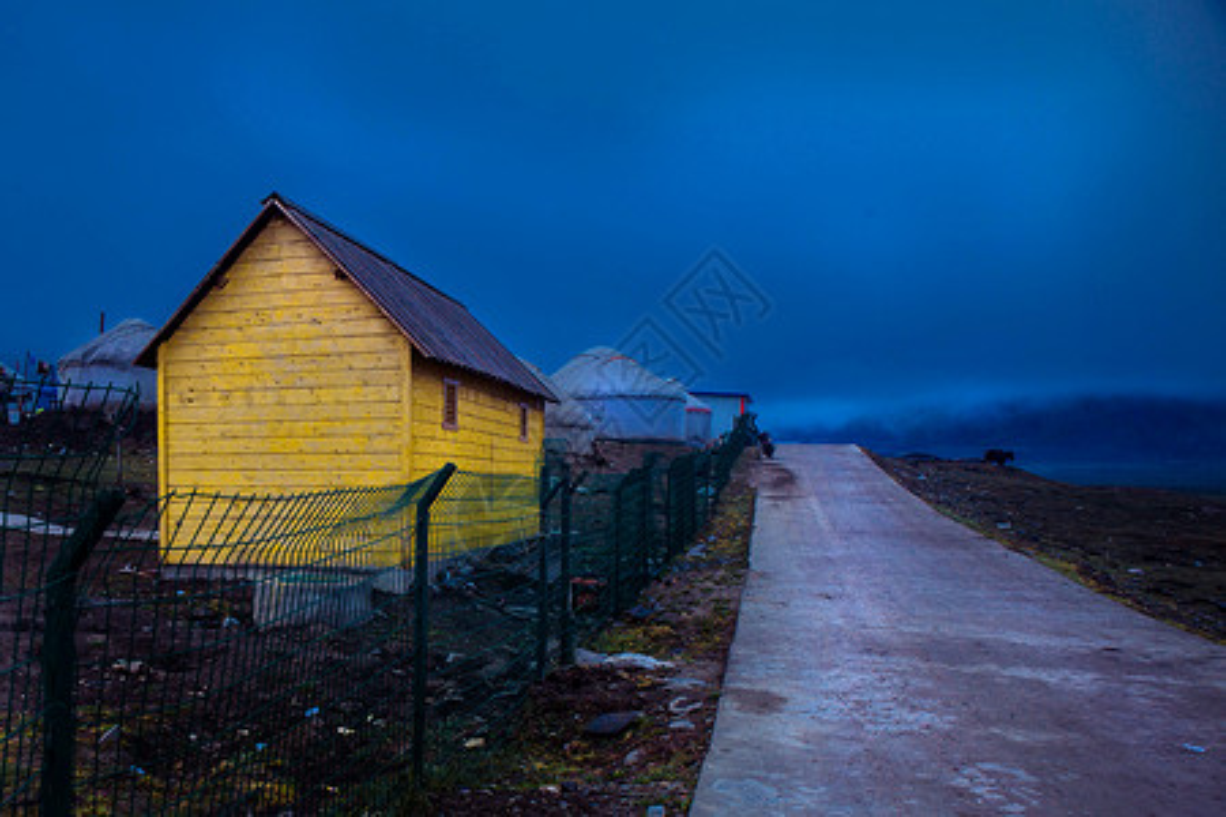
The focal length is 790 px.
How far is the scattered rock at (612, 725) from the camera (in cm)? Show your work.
Edge pixels: (584, 727), (639, 722)
Real size ≈ 36.0 cm
Apparent size = √((639 - 584)² + (727 - 722)²) = 55 px
Depth = focal length × real size / apparent size = 790 × 36.0 / 55 = 517.1 cm
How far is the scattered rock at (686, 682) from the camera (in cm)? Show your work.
Edge pixels: (666, 683), (706, 683)
Real size ≈ 30.9 cm
Apparent size = 706 - 666 = 40 px
Depth = focal length × real size / apparent size = 790 × 30.9 / 40 = 610.3 cm
